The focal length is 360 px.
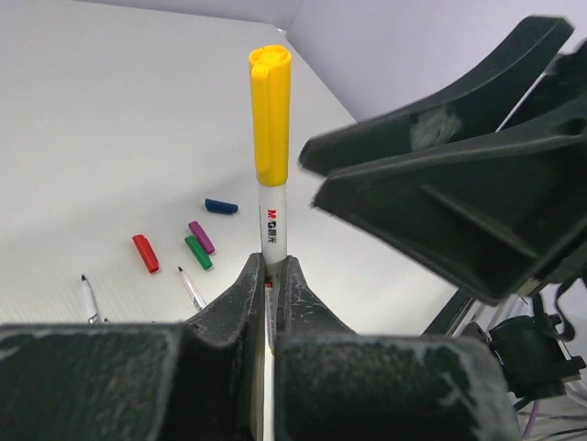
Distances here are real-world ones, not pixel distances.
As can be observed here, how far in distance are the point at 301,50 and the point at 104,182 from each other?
2.070 ft

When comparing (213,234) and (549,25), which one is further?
(213,234)

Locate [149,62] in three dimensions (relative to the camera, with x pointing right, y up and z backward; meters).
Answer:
(-0.218, 0.244, -0.545)

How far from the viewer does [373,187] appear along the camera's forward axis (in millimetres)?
120

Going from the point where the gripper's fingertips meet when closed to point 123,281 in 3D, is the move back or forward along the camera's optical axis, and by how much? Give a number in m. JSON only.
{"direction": "forward", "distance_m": 0.198}

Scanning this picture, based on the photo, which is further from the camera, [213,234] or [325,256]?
[325,256]

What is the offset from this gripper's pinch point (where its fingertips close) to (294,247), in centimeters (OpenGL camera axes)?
(0.2, -1.4, -33.3)

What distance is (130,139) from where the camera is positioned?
448 mm

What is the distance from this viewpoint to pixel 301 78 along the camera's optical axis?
29.88 inches

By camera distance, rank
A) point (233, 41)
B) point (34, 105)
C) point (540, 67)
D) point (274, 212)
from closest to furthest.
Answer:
point (274, 212) < point (540, 67) < point (34, 105) < point (233, 41)

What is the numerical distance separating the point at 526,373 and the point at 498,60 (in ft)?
1.254

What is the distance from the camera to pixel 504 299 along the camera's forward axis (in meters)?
0.136

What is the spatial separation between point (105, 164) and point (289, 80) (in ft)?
1.242

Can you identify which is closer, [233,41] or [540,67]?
[540,67]

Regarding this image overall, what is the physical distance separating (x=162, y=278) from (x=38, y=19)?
0.407 meters

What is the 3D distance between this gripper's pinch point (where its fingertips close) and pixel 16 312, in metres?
0.274

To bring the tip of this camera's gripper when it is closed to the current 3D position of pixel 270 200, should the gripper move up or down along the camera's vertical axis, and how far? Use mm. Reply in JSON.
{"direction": "up", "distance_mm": 26}

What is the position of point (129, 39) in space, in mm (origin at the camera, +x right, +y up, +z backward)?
(-253, 285, -552)

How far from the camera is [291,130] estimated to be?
2.074ft

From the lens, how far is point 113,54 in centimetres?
51.5

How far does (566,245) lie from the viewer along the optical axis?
0.427 feet

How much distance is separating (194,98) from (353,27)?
1.348 ft

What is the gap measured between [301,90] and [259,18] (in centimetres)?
21.9

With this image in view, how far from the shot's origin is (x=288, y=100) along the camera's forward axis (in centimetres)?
10.2

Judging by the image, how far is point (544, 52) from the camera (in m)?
0.144

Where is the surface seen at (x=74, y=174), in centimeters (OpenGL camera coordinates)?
(-23.6, 5.3, -38.5)

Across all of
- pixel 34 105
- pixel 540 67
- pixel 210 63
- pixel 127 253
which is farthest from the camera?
pixel 210 63
